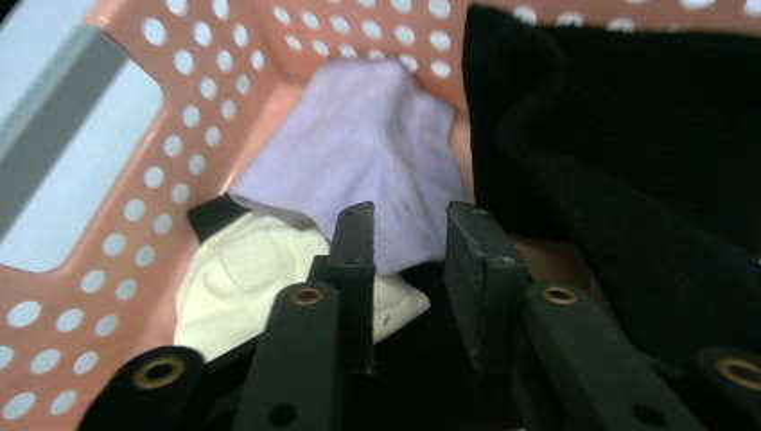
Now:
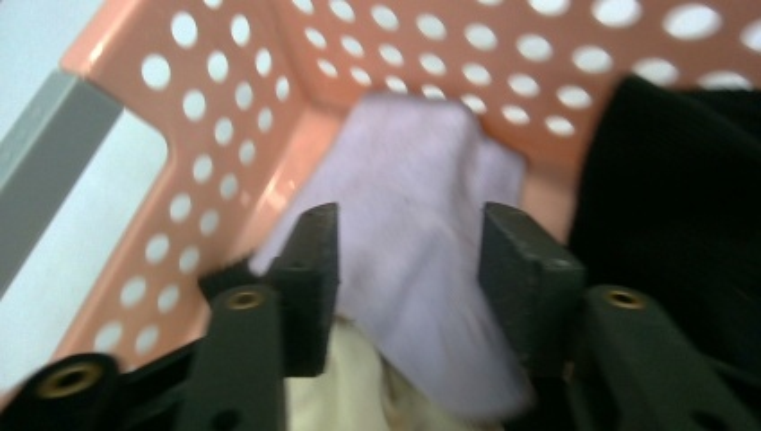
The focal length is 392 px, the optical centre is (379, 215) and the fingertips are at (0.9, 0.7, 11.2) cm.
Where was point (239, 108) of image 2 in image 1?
[221, 71]
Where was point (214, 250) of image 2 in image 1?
[201, 188]
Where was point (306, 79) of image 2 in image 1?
[277, 55]
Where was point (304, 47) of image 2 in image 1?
[273, 25]
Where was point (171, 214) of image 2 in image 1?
[165, 150]
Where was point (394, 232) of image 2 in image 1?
[342, 154]
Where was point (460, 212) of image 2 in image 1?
[396, 140]
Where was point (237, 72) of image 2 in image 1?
[219, 40]
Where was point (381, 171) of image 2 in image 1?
[334, 113]
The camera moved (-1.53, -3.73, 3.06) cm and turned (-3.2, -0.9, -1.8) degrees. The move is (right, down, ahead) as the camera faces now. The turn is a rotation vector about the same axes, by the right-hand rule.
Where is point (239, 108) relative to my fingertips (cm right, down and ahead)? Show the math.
Same point in image 1: (221, 71)
Lens distortion: small
Without the rotation = (221, 71) rotated by (3.2, 0.9, 1.8) degrees = (230, 42)
Parallax in y = 42 - 108 = -66 px
Pixels from centre = 42 - 215 = -173 px
Depth = (focal length * move down - pixels from centre * move ahead) / parallax = (392 * (-3.73) - (-173) * 3.06) / (-66) = (-1462.16 - (-529.38)) / (-66) = -932.78 / (-66) = 14.1 cm
Right of the camera = (x - centre x) * depth / focal length = (239 - 379) * 14.1 / 392 = -5.0 cm
Down from the camera = (y - centre y) * depth / focal length = (108 - 215) * 14.1 / 392 = -3.8 cm
From the fingertips = (right, down, depth) - fingertips = (-5.0, -3.8, 14.1) - (0.9, 0.7, 11.2) = (-5.9, -4.5, 2.9) cm
Between the fingers? no
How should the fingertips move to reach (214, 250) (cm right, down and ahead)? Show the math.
Same point in image 1: (201, 188)
Lens distortion: small
Without the rotation = (201, 188) rotated by (3.2, 0.9, 1.8) degrees = (209, 161)
Parallax in y = 161 - 250 = -89 px
Pixels from centre = 161 - 215 = -54 px
Depth = (focal length * move down - pixels from centre * move ahead) / parallax = (392 * (-3.73) - (-54) * 3.06) / (-89) = (-1462.16 - (-165.24)) / (-89) = -1296.92 / (-89) = 14.6 cm
Right of the camera = (x - centre x) * depth / focal length = (214 - 379) * 14.6 / 392 = -6.1 cm
Down from the camera = (y - centre y) * depth / focal length = (250 - 215) * 14.6 / 392 = 1.3 cm
From the fingertips = (right, down, depth) - fingertips = (-6.1, 1.3, 14.6) - (0.9, 0.7, 11.2) = (-7.0, 0.6, 3.4) cm
Between the fingers? no
